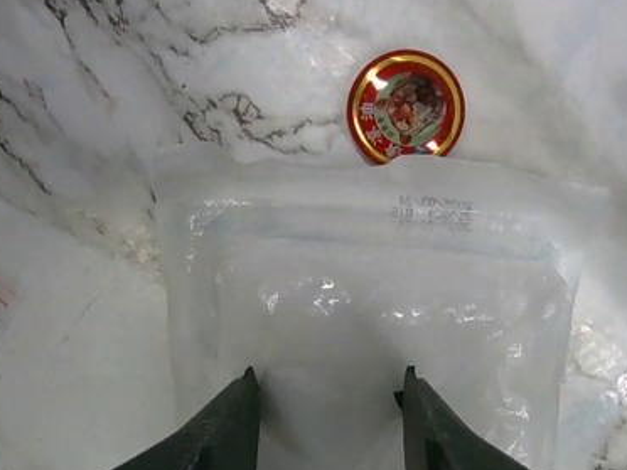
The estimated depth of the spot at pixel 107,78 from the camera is 0.156 m.
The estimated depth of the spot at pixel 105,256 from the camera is 0.160 m.
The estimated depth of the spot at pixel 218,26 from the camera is 0.154 m.
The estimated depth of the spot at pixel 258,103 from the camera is 0.155 m.
